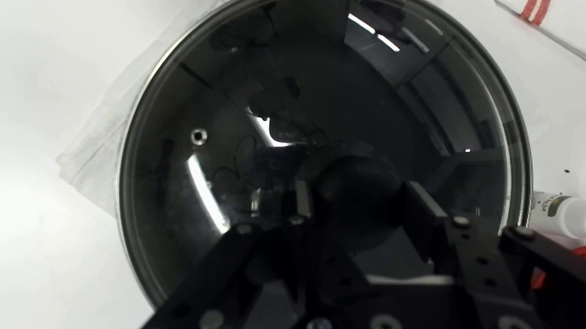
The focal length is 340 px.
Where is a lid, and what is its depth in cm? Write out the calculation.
Position in the image: (295, 76)
Edges: (120, 162), (520, 115)
Apparent size = √((520 - 120)² + (162 - 115)²) = 403 px
Actual size ≈ 24.4 cm
Depth = focal length × actual size / apparent size = 340 × 24.4 / 403 = 20.6 cm
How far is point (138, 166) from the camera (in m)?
0.194
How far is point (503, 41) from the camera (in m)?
0.339
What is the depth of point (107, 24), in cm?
28.6
